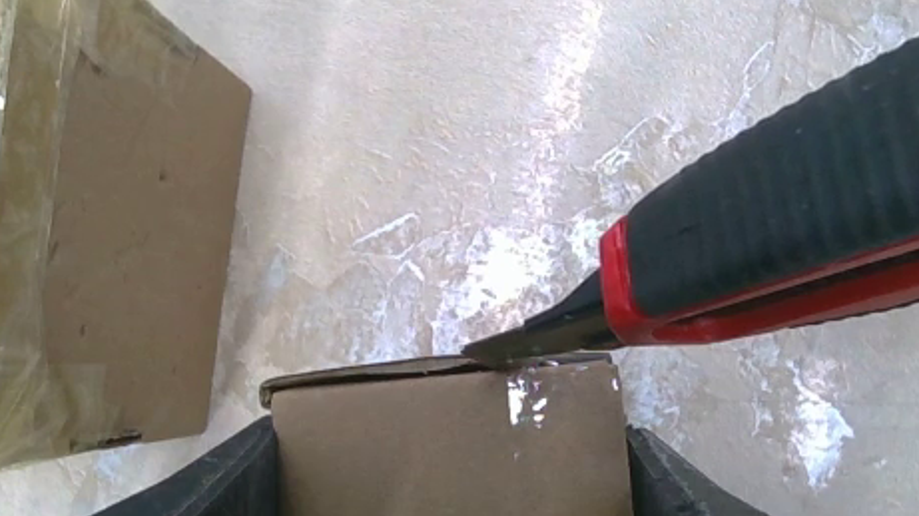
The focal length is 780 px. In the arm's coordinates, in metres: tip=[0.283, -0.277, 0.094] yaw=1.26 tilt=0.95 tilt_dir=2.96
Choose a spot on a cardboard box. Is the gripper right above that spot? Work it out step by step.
Cardboard box: pixel (46, 140)
Where the gripper would land: (458, 445)
Error right in the image ≈ -0.085 m
Error up in the image ≈ 0.062 m
Image right, in the arm's axes = (cos(yaw), sin(yaw)) = (cos(1.26), sin(1.26)) = (0.306, 0.952)
Image up, in the arm's axes = (-sin(yaw), cos(yaw)) = (-0.952, 0.306)
Move = error right × image right + error up × image up = -0.085 × (0.306, 0.952) + 0.062 × (-0.952, 0.306) = (-0.085, -0.062) m
New position = tip + move = (0.283, -0.277) + (-0.085, -0.062) = (0.198, -0.339) m
Distance to move = √((-0.085)² + (-0.062)²) = 0.105 m
Lined up (within 0.02 m)? 0.105 ≥ 0.02, so no
